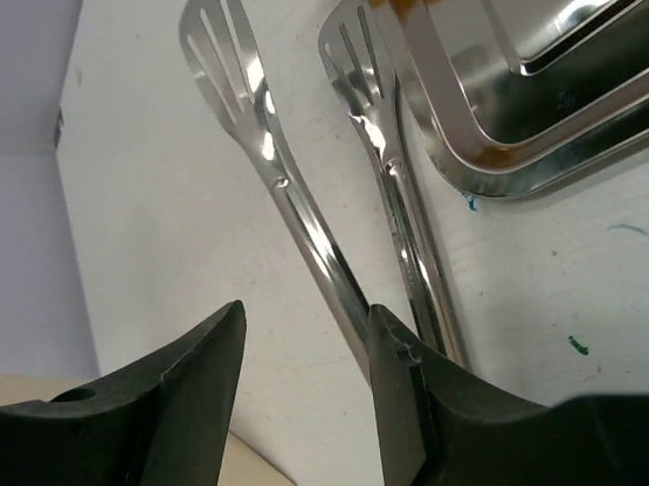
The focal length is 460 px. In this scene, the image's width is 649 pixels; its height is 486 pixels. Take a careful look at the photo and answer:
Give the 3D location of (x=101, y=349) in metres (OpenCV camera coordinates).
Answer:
(-0.385, 0.185, 0.778)

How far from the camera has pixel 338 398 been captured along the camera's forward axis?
0.909 feet

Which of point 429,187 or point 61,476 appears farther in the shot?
point 429,187

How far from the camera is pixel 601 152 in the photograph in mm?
145

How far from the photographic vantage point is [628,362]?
15.2 cm

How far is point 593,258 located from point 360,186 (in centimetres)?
12.0

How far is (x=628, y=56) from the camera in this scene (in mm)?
144

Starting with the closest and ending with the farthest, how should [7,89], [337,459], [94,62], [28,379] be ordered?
[337,459], [28,379], [94,62], [7,89]

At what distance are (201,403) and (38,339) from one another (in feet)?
2.89

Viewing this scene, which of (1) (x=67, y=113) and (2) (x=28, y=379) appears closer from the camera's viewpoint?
(2) (x=28, y=379)

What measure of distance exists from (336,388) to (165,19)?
35.9 cm

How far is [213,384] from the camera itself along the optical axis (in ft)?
0.35

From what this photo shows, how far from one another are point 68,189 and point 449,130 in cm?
82.6

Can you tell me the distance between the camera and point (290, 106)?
11.27 inches

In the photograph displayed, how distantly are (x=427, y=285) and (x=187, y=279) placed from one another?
0.29 meters

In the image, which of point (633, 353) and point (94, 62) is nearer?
point (633, 353)

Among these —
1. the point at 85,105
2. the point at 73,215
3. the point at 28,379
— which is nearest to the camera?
the point at 28,379

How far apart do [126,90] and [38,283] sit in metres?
0.51

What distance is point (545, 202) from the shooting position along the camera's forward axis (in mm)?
170

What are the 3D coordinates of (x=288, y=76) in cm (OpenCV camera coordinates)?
(-2.2, -10.2, 28.6)

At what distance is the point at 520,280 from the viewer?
179mm

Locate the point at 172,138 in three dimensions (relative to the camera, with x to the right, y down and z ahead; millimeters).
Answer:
(-143, -99, 435)

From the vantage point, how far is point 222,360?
0.385 feet
